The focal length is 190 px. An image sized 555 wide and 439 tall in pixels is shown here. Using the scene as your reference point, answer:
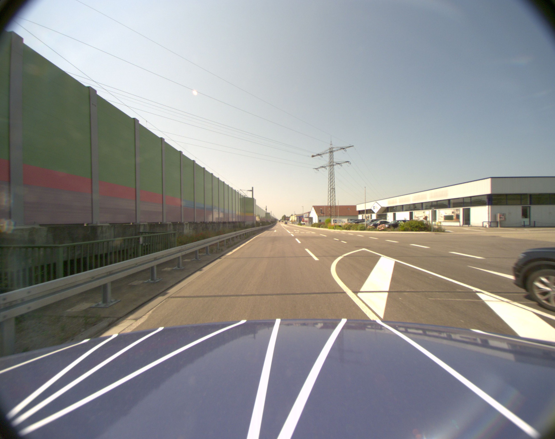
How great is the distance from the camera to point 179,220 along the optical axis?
1241 centimetres

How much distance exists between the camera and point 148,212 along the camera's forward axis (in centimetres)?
944

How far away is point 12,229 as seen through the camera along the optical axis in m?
4.50

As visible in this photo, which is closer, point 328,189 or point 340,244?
point 340,244

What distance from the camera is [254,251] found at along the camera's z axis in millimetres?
10745

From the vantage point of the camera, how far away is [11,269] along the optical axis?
3.88 metres

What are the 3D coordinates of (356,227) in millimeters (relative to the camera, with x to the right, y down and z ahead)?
(11940, 955, 30006)

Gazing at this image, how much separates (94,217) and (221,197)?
49.4 feet

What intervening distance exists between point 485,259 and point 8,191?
1535cm

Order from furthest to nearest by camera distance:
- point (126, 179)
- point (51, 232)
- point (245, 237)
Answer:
point (245, 237), point (126, 179), point (51, 232)

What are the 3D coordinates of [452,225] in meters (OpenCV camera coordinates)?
(26.79, 0.55, 30.08)

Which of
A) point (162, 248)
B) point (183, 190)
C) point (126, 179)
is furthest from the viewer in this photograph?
point (183, 190)

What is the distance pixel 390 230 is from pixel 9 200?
29289 mm

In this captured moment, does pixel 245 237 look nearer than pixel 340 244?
No

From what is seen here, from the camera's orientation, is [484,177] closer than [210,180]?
No

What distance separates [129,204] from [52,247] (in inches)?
135

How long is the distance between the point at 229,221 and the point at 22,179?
1988 cm

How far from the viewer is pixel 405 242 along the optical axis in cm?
1321

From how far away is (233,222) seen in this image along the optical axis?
25.4m

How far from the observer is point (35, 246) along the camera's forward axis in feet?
15.8

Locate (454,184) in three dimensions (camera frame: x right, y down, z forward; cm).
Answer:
(2745, -585, 3044)

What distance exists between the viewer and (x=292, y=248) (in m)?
10.6

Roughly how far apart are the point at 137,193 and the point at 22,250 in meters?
4.54
